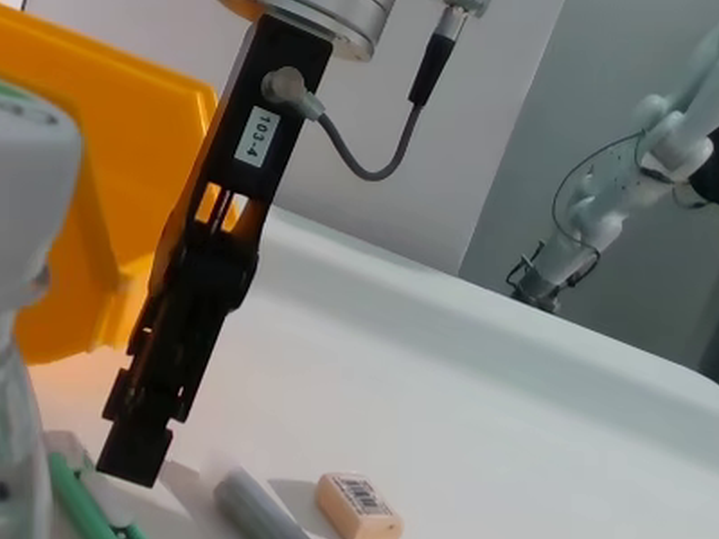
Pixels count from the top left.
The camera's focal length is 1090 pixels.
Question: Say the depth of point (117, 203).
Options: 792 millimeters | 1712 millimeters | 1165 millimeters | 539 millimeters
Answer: 539 millimeters

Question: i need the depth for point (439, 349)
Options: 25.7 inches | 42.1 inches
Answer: 25.7 inches

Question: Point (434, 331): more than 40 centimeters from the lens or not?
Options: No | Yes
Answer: Yes

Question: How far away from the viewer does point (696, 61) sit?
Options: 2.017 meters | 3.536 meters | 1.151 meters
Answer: 2.017 meters

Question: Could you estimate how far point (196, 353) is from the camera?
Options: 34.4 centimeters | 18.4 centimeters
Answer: 34.4 centimeters

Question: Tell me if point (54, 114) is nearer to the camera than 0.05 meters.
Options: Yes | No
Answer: No

